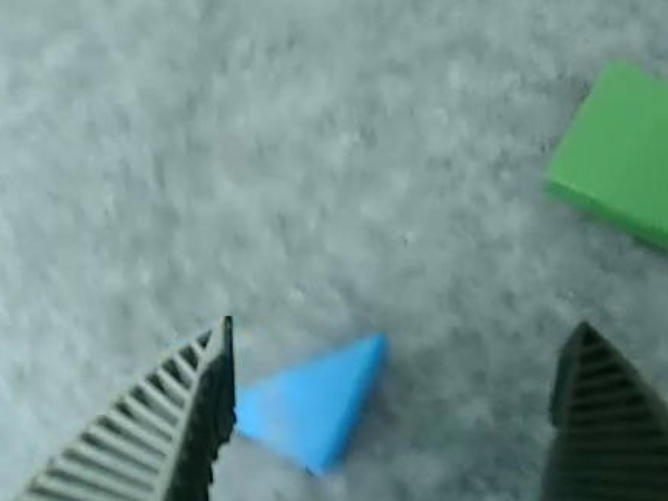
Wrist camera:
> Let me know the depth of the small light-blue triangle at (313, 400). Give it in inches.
about 5 inches
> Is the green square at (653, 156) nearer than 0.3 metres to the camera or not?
yes
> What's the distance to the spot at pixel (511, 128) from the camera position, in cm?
about 16 centimetres
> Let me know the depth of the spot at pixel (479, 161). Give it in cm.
about 16 centimetres
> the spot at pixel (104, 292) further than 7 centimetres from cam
yes
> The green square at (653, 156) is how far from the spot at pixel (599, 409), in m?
about 0.06 metres
